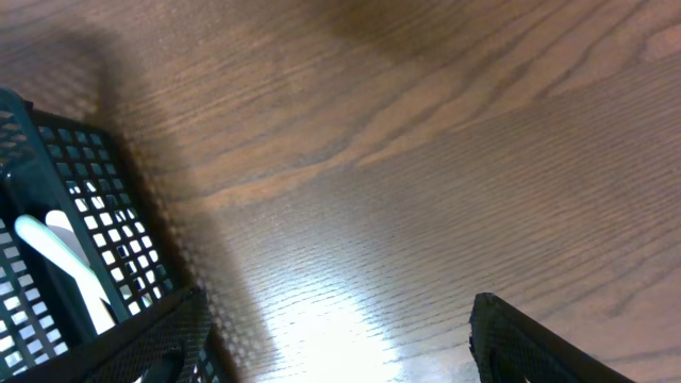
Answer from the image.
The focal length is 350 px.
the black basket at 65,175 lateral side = left
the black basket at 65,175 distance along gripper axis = 0.125 m
